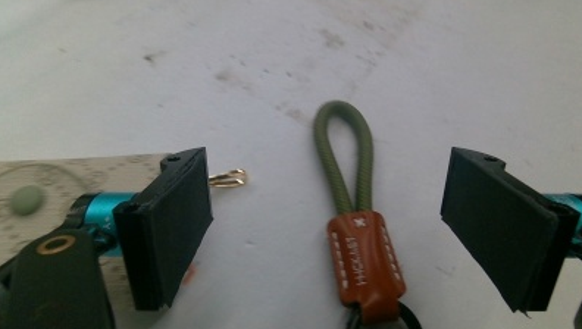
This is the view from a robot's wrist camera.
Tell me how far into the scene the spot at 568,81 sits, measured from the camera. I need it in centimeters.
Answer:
Approximately 19 cm
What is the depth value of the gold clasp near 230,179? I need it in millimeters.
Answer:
Approximately 149 mm
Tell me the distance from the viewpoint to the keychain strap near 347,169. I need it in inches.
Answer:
Approximately 6 in
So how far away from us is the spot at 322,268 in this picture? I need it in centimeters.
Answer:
Approximately 13 cm
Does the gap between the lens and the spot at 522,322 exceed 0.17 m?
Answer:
No
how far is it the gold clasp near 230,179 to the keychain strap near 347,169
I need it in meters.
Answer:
Approximately 0.06 m
